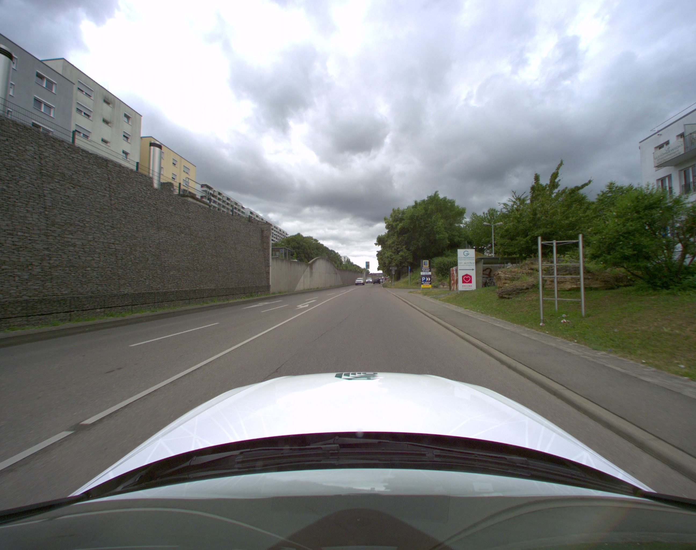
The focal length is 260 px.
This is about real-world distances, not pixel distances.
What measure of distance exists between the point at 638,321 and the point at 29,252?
16.1m

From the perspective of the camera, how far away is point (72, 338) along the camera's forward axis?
6.98 meters

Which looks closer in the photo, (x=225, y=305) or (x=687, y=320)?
(x=687, y=320)

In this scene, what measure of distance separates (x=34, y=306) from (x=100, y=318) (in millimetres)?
1683

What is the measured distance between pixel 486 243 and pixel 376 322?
45.5m

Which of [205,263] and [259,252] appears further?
[259,252]

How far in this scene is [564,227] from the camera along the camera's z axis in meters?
13.7

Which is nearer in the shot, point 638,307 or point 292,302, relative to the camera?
point 638,307

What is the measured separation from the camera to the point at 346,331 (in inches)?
288

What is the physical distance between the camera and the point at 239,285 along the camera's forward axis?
18.2 metres

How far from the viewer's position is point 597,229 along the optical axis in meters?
7.73

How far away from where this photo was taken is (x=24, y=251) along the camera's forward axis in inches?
304

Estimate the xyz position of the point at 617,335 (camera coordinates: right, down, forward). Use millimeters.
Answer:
(5520, 1272, 5421)

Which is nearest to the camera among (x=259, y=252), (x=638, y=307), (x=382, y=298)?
(x=638, y=307)

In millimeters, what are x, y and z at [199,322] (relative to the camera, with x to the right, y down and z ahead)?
(-5448, 1723, 9259)

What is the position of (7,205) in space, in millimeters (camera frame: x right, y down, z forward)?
(-9994, -1948, 7527)

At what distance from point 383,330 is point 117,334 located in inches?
300

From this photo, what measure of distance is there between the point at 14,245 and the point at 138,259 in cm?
372

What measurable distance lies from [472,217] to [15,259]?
63.0m

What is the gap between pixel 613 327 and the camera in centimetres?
575

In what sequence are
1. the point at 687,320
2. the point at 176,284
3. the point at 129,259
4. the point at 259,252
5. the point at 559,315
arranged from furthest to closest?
1. the point at 259,252
2. the point at 176,284
3. the point at 129,259
4. the point at 559,315
5. the point at 687,320

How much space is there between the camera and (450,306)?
1217cm

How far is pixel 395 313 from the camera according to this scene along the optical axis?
35.3 feet
